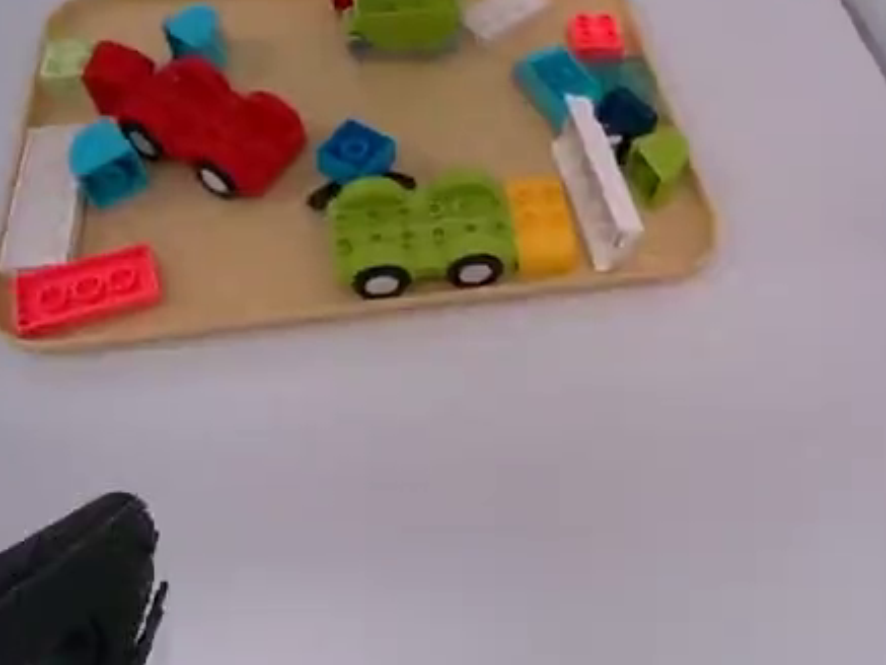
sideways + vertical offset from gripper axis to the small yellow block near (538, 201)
0.2 cm to the right / 9.9 cm down
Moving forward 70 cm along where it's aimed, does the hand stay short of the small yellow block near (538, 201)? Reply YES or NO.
NO
